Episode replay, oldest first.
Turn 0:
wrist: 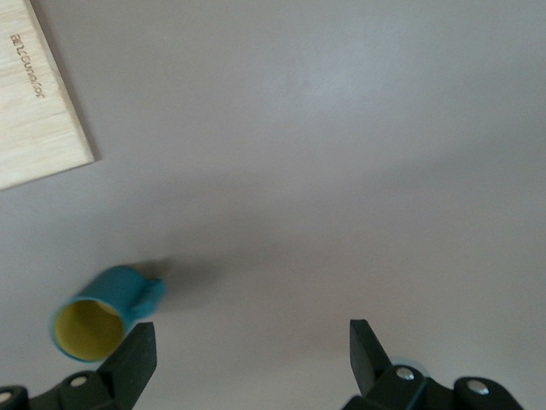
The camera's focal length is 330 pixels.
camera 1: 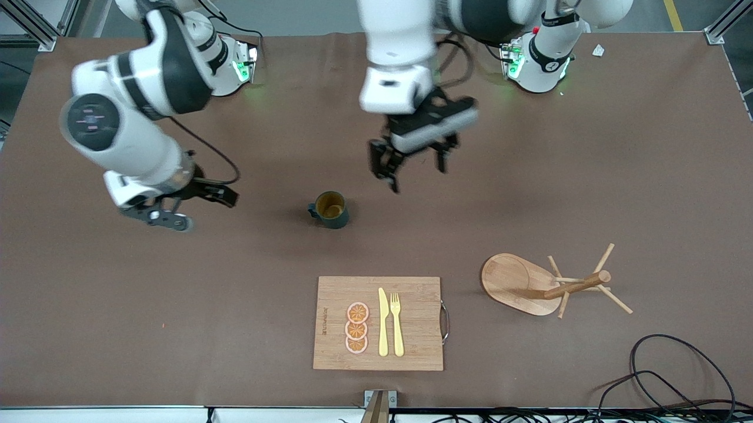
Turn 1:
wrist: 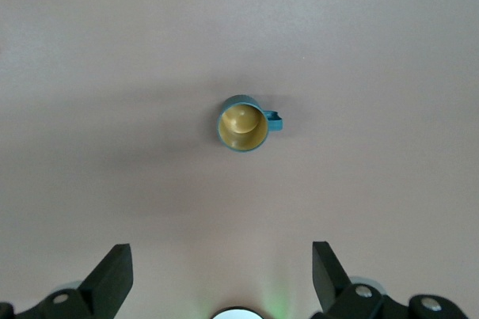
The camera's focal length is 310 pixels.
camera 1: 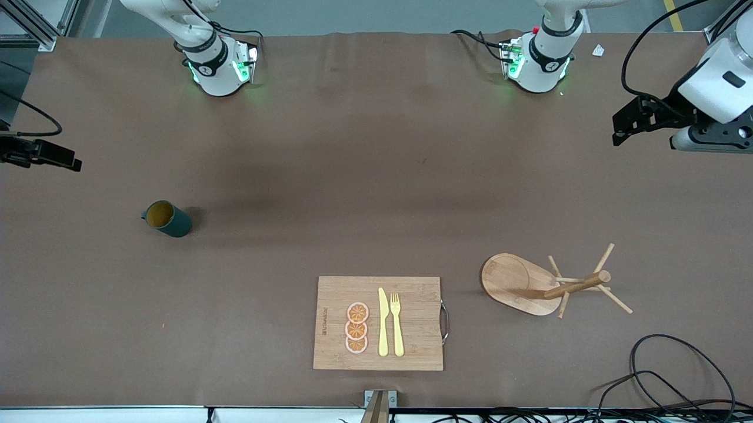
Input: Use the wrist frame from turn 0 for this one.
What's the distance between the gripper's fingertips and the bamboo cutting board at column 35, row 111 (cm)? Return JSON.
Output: {"answer_cm": 39.0}
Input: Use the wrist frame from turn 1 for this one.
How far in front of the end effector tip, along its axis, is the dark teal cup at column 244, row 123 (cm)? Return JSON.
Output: {"answer_cm": 41.7}
